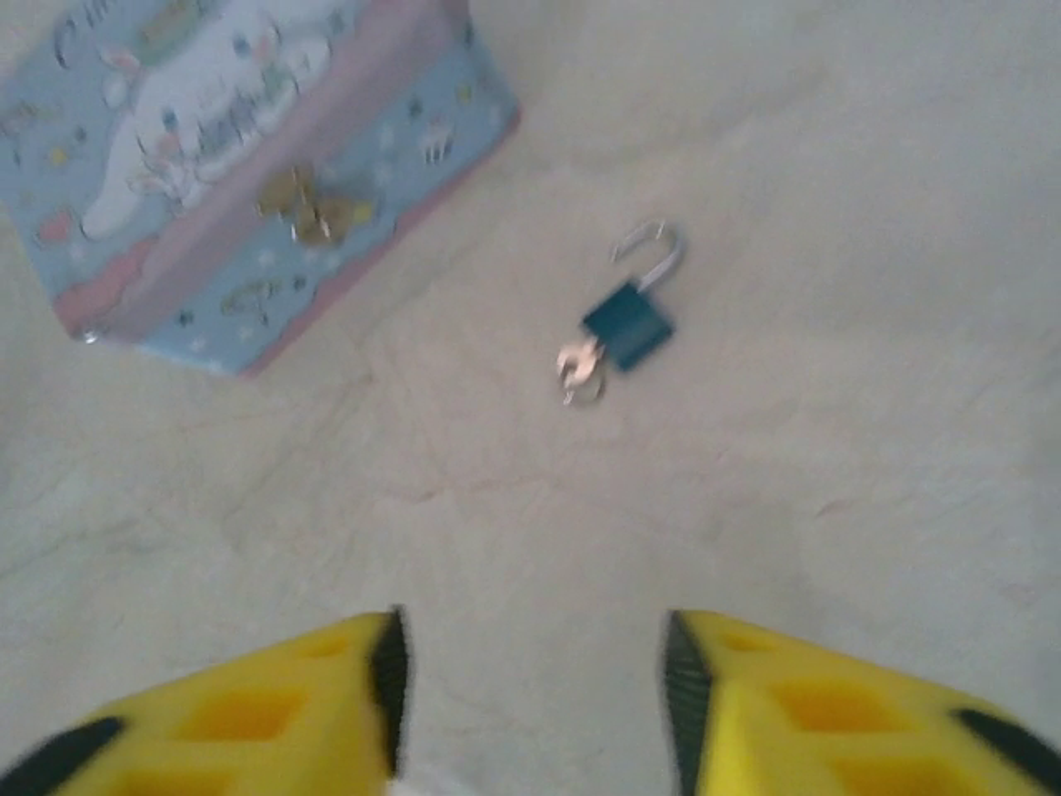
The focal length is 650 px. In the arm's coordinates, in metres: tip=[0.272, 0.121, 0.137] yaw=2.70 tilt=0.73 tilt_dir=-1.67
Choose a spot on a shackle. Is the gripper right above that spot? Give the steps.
Shackle: at (650, 249)
Spot straight below the gripper: (648, 589)
Gap right in the picture ~ 0.008 m
Gap up in the picture ~ 0.119 m
Picture right, in the arm's axes = (cos(yaw), sin(yaw)) = (cos(2.70), sin(2.70)) = (-0.904, 0.427)
Picture up, in the arm's axes = (-sin(yaw), cos(yaw)) = (-0.427, -0.904)
Move = gap right * picture right + gap up * picture up = 0.008 * (-0.904, 0.427) + 0.119 * (-0.427, -0.904) = (-0.058, -0.104) m
Goal = tip + move = (0.272, 0.121) + (-0.058, -0.104) = (0.214, 0.017) m
Distance to move = sqrt((-0.058)**2 + (-0.104)**2) = 0.119 m
Lined up (within 0.02 m)? 0.119 >= 0.02, so no
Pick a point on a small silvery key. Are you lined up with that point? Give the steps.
Small silvery key: at (581, 370)
Spot straight below the gripper: (648, 589)
Gap right in the picture ~ -0.020 m
Gap up in the picture ~ 0.077 m
Picture right, in the arm's axes = (cos(yaw), sin(yaw)) = (cos(2.70), sin(2.70)) = (-0.904, 0.427)
Picture up, in the arm's axes = (-sin(yaw), cos(yaw)) = (-0.427, -0.904)
Move = gap right * picture right + gap up * picture up = -0.020 * (-0.904, 0.427) + 0.077 * (-0.427, -0.904) = (-0.015, -0.078) m
Goal = tip + move = (0.272, 0.121) + (-0.015, -0.078) = (0.257, 0.043) m
Distance to move = sqrt((-0.015)**2 + (-0.078)**2) = 0.079 m
Lined up (within 0.02 m)? 0.079 >= 0.02, so no
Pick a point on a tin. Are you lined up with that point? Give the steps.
Tin: at (251, 184)
Spot straight below the gripper: (648, 589)
Gap right in the picture ~ -0.107 m
Gap up in the picture ~ 0.125 m
Picture right, in the arm's axes = (cos(yaw), sin(yaw)) = (cos(2.70), sin(2.70)) = (-0.904, 0.427)
Picture up, in the arm's axes = (-sin(yaw), cos(yaw)) = (-0.427, -0.904)
Move = gap right * picture right + gap up * picture up = -0.107 * (-0.904, 0.427) + 0.125 * (-0.427, -0.904) = (0.043, -0.159) m
Goal = tip + move = (0.272, 0.121) + (0.043, -0.159) = (0.315, -0.038) m
Distance to move = sqrt(0.043**2 + (-0.159)**2) = 0.165 m
Lined up (within 0.02 m)? 0.165 >= 0.02, so no
